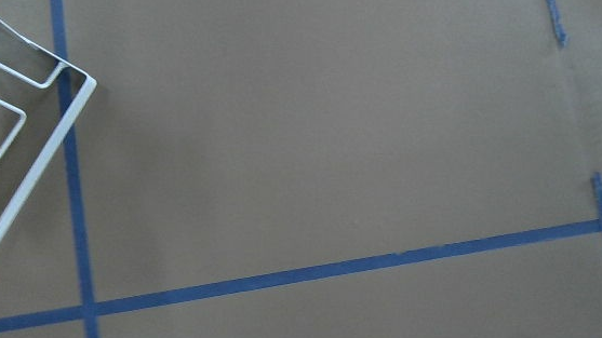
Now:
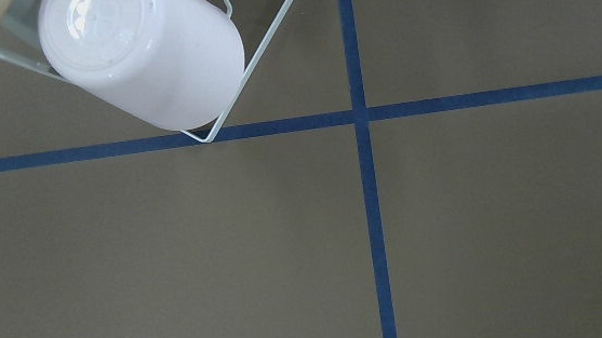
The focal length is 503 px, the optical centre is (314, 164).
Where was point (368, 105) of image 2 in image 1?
[96, 300]
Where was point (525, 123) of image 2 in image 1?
[247, 313]
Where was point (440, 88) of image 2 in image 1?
[166, 281]
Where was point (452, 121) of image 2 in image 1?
[177, 313]
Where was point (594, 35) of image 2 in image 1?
[309, 226]
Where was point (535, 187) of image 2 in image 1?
out of view
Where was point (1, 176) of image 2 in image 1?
out of view
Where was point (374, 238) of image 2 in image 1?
out of view
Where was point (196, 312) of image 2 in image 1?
out of view
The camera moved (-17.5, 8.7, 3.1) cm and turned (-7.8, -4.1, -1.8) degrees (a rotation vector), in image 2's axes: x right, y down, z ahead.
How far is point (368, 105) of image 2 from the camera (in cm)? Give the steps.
In image 1: (96, 300)
Lens distortion: small
Corrected for the turn = (96, 300) rotated by (7.8, 4.1, 1.8) degrees = (140, 220)
Disparity in x = 140 - 368 = -228 px
Pixels from centre = 140 - 314 = -174 px
Depth = (focal length * move right - pixels from centre * move ahead) / disparity = (503 * (-17.5) - (-174) * 3.1) / (-228) = (-8802.5 - (-539.4)) / (-228) = -8263.1 / (-228) = 36.2 cm
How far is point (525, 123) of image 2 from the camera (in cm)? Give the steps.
In image 1: (247, 313)
Lens distortion: small
Corrected for the turn = (247, 313) rotated by (7.8, 4.1, 1.8) degrees = (281, 239)
Disparity in x = 281 - 525 = -244 px
Pixels from centre = 281 - 314 = -33 px
Depth = (focal length * move right - pixels from centre * move ahead) / disparity = (503 * (-17.5) - (-33) * 3.1) / (-244) = (-8802.5 - (-102.3)) / (-244) = -8700.2 / (-244) = 35.7 cm
